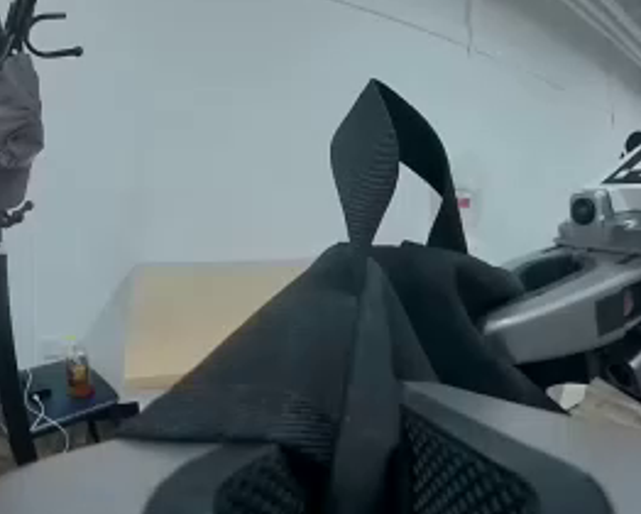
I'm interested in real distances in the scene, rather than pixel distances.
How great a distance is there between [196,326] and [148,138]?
967 mm

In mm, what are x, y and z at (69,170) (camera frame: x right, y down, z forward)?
(-1060, -328, 1377)

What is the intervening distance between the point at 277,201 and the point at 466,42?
1716 millimetres

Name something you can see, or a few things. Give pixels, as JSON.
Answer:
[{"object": "black strap", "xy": [363, 466]}]

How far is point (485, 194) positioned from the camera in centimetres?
241.7

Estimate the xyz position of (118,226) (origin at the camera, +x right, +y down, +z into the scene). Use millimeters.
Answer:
(-877, -111, 1515)

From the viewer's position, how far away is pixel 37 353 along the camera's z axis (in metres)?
1.455

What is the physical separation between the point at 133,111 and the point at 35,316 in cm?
98.9

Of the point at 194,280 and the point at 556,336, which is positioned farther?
the point at 194,280

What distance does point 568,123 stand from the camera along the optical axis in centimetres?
278.4

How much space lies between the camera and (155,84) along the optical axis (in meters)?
1.447

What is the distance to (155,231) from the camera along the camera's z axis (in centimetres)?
158.9

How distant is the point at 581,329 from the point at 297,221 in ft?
5.731

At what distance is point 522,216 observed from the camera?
8.652ft

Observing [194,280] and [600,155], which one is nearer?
[194,280]

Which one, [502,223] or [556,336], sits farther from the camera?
[502,223]

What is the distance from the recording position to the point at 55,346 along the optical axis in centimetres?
148.5

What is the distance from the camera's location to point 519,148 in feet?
8.243
